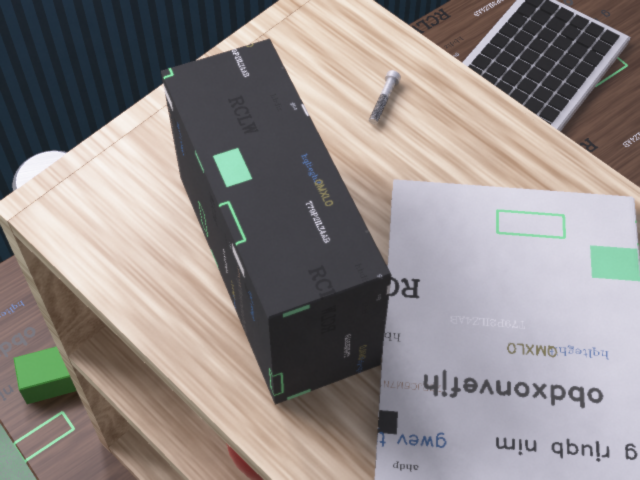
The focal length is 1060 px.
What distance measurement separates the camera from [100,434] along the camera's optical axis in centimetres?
90.2

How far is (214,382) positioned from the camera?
1.844 ft

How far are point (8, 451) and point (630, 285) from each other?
1.259m

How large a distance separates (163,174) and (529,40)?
0.647 metres

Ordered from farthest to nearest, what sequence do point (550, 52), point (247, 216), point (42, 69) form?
point (42, 69) > point (550, 52) > point (247, 216)

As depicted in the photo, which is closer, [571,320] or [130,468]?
[571,320]

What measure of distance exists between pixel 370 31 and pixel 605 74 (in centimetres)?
54.6

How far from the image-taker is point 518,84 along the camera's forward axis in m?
1.136

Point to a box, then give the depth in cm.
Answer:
(278, 220), 50.1 cm

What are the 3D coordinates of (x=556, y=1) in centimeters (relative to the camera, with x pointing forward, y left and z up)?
(120.1, -26.7, 26.9)

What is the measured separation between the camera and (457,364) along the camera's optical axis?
0.557m

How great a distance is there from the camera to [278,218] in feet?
1.645

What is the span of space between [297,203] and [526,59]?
2.324 feet

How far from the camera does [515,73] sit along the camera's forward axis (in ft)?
3.740

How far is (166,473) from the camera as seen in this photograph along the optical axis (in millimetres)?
905

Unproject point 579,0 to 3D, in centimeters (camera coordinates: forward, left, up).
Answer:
(122.1, -29.8, 27.5)

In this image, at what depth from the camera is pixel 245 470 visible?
68.0 cm

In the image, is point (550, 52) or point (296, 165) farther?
point (550, 52)
